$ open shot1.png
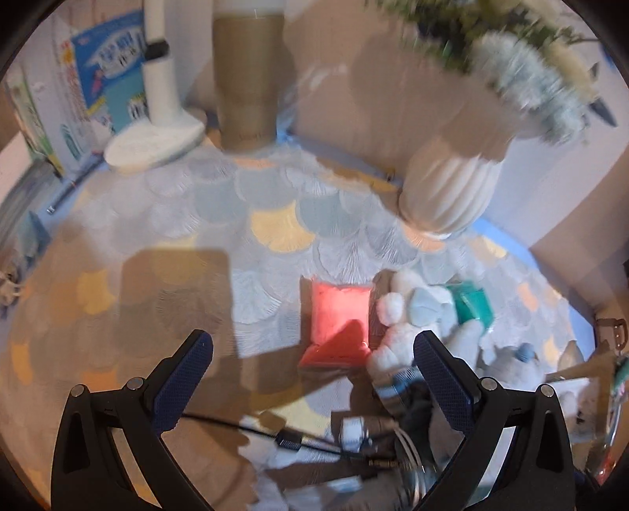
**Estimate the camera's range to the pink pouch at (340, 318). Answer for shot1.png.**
15.7 centimetres or so.

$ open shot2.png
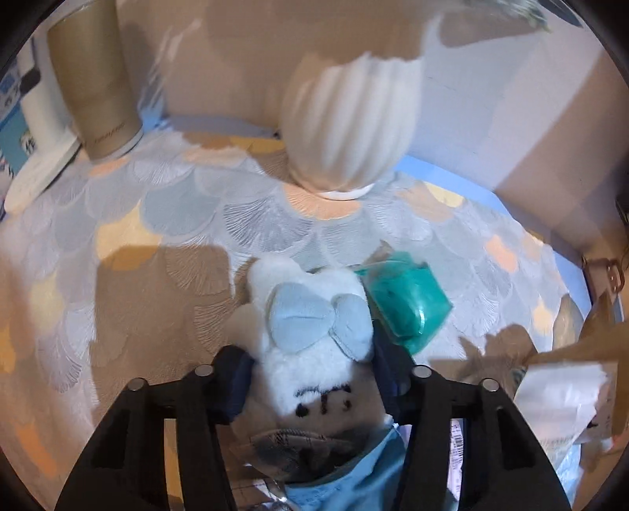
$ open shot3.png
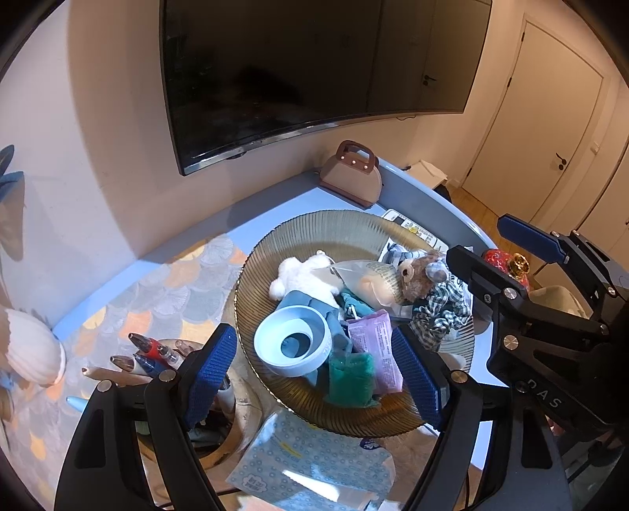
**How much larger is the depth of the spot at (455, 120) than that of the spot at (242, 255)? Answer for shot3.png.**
The spot at (455, 120) is farther by 64.7 centimetres.

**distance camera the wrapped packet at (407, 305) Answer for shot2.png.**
I'd say 11.9 centimetres.

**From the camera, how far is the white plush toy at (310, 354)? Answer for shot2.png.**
It's about 9.3 centimetres away.

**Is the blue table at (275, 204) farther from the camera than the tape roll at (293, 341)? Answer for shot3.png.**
Yes.

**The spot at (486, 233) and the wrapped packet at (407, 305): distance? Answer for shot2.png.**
My estimate is 16.4 centimetres.

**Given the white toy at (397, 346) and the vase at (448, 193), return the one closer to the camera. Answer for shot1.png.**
The white toy is in front.

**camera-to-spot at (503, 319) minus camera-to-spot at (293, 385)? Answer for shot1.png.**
It's 5.1 centimetres deeper.

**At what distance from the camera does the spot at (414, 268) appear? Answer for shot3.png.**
22.1 centimetres or so.

